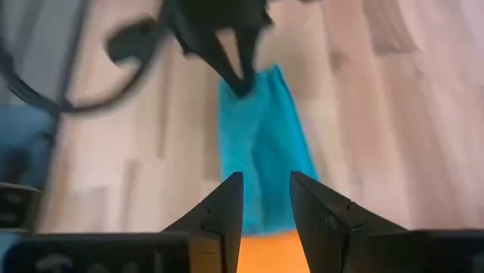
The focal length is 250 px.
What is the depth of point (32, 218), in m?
0.259
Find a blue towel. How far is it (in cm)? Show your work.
Position in the image: (265, 151)
Edges: (244, 98), (287, 230)
Size in the image = sqrt((287 - 244)^2 + (230 - 98)^2) = 139 px
Physical size ≈ 13.3 cm
Distance from the camera = focal length * physical size / size in the image = 250 * 13.3 / 139 = 23.9 cm
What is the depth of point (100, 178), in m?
0.270
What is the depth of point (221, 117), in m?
0.260
